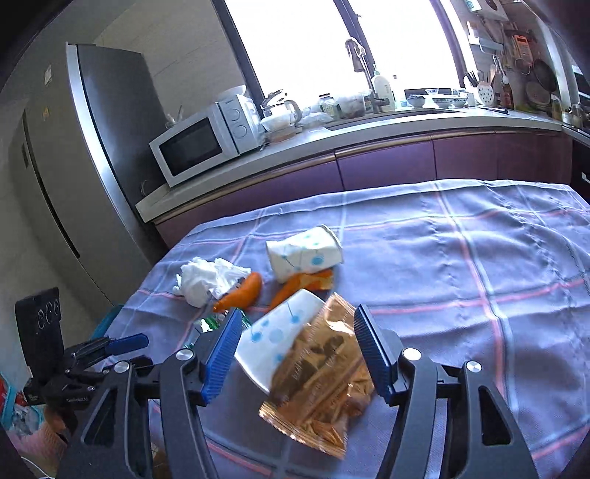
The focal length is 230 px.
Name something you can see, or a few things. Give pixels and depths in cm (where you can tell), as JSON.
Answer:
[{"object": "faucet", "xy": [359, 55]}, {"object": "bright window", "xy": [332, 44]}, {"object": "steel refrigerator", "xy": [92, 162]}, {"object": "white microwave", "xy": [207, 142], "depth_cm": 77.7}, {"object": "brown wrapper", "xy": [320, 379], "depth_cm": 12.9}, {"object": "counter", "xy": [368, 138], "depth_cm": 58.9}]

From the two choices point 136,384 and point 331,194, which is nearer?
point 136,384

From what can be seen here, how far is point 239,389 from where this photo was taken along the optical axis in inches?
6.90

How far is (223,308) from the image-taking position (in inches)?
9.69

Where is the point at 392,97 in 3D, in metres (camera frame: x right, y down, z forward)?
(0.480, -0.796, 0.866)

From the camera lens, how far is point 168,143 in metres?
0.771

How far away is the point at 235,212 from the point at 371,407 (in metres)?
0.710

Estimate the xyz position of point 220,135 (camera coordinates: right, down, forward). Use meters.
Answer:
(-0.292, -0.460, 0.746)

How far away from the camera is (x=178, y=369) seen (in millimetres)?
65

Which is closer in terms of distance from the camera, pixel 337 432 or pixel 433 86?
pixel 337 432

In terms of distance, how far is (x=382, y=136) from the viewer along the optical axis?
1.912 ft

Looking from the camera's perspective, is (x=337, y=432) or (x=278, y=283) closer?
(x=337, y=432)

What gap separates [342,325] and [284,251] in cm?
11.8

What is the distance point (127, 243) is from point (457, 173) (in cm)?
125.4

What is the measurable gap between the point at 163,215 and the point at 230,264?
62.7 cm

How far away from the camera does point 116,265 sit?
30.38 inches

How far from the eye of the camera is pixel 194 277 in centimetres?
28.1

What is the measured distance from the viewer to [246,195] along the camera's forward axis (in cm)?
70.3
